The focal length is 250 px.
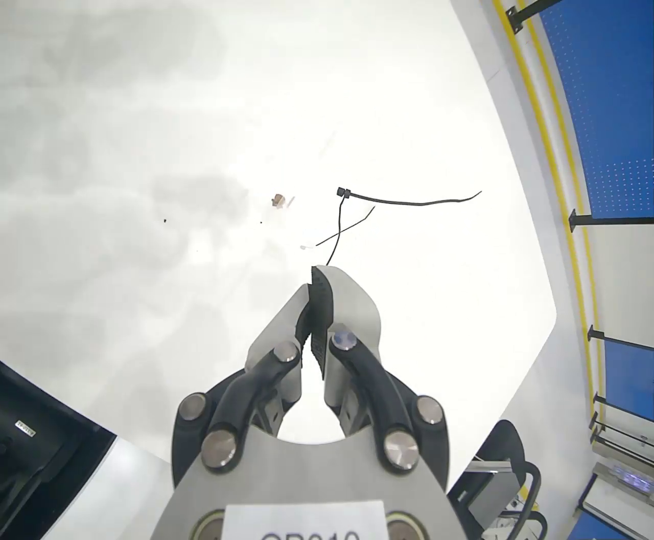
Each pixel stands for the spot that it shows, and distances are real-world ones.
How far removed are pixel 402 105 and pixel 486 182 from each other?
0.598 feet

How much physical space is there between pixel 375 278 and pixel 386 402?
0.23m

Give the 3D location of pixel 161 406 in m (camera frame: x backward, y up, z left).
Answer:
(-0.203, -0.117, 0.134)

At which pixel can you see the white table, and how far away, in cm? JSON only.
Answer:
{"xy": [154, 153], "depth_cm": 18.0}

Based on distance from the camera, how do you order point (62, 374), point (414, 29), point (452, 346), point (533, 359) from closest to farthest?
1. point (62, 374)
2. point (414, 29)
3. point (452, 346)
4. point (533, 359)

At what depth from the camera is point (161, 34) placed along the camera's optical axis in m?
0.17

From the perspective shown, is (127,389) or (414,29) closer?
(127,389)

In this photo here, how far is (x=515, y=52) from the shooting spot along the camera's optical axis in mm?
1374

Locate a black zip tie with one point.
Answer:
(409, 202)

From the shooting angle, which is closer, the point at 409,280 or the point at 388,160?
the point at 388,160

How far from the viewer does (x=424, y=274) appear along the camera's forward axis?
0.32 meters

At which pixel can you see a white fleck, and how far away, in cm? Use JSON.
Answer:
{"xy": [305, 247], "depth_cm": 24.3}

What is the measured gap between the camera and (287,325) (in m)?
0.10

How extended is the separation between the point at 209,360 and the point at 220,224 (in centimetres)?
12.0

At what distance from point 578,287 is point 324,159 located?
307.5 cm

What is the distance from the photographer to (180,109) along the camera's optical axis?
183 millimetres

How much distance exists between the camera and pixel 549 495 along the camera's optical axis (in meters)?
2.50

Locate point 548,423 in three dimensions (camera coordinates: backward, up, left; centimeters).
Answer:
(-219.1, -150.4, -223.0)

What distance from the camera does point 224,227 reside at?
209mm

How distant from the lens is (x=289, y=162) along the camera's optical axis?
0.23m

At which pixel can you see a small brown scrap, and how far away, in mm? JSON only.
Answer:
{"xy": [278, 201], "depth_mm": 226}
